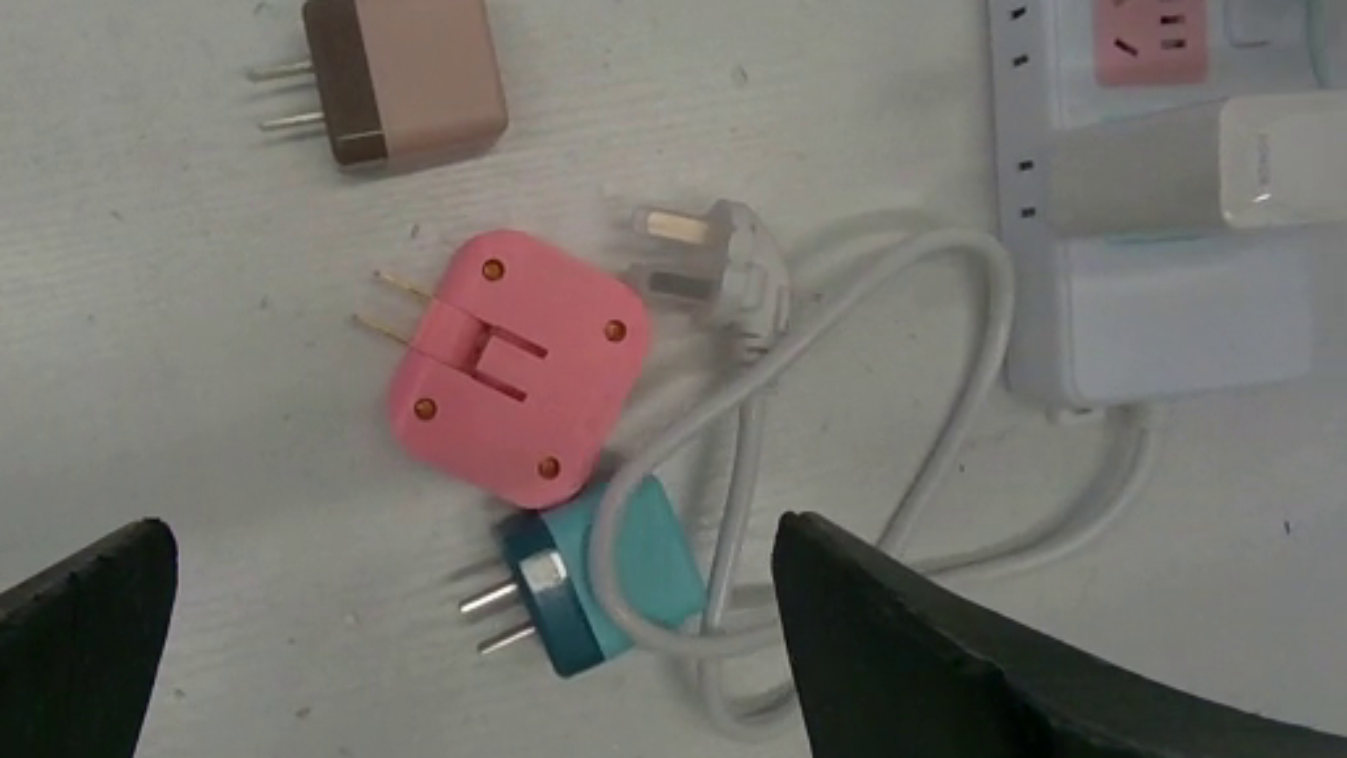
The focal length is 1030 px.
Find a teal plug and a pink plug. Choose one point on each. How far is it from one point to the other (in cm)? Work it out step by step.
Teal plug: pixel (543, 546), depth ≈ 26.6 cm
Pink plug: pixel (520, 371), depth ≈ 26.5 cm
Gap in the image plane ≈ 4.6 cm
Depth gap = 26.6 - 26.5 = 0.1 cm
Total distance = sqrt(gap in the image plane^2 + depth gap^2) = sqrt(4.6^2 + 0.1^2) = 4.6 cm
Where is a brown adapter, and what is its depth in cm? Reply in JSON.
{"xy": [402, 66], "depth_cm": 24.7}
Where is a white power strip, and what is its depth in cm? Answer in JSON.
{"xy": [1125, 318], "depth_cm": 28.2}
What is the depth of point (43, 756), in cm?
10.6
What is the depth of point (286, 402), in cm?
27.3
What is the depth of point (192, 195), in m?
0.267
